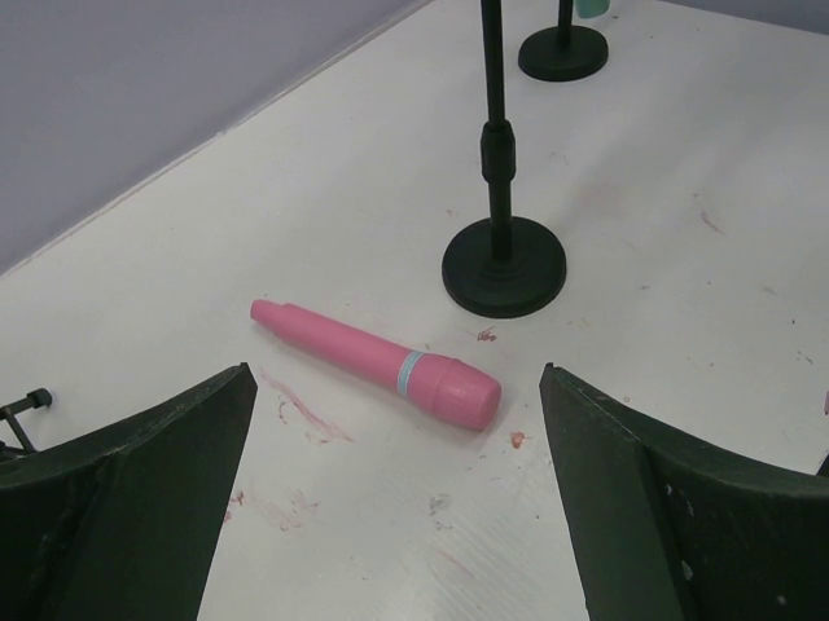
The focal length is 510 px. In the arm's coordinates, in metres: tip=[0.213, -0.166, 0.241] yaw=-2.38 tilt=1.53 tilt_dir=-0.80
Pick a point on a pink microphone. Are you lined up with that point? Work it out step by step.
Pink microphone: pixel (454, 391)
Where the gripper would land if it went straight down: (467, 555)
Offset right in the picture ≈ 0.000 m
Offset up in the picture ≈ 0.097 m
Picture right, in the arm's axes = (cos(yaw), sin(yaw)) = (cos(-2.38), sin(-2.38)) = (-0.724, -0.690)
Picture up, in the arm's axes = (-sin(yaw), cos(yaw)) = (0.690, -0.724)
Move = offset right × picture right + offset up × picture up = 0.000 × (-0.724, -0.690) + 0.097 × (0.690, -0.724) = (0.067, -0.070) m
Target = tip + move = (0.213, -0.166) + (0.067, -0.070) = (0.280, -0.236) m
Length of the move = √(0.067² + (-0.070)²) = 0.097 m
Lined up (within 0.02 m)? 0.097 ≥ 0.02, so no
